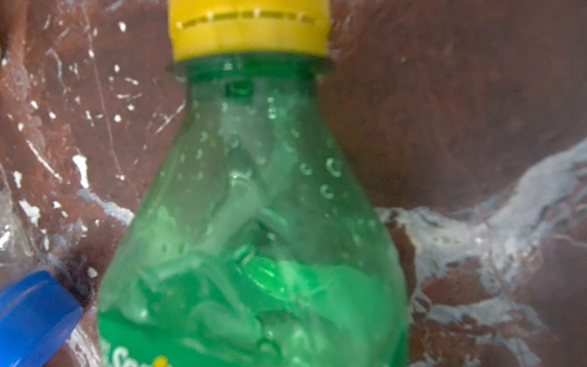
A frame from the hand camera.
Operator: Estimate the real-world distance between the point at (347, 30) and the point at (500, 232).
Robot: Around 59 millimeters.
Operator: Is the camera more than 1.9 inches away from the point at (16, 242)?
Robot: Yes.
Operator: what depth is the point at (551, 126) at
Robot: The depth is 90 millimeters.
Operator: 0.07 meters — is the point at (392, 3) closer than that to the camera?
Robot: No.
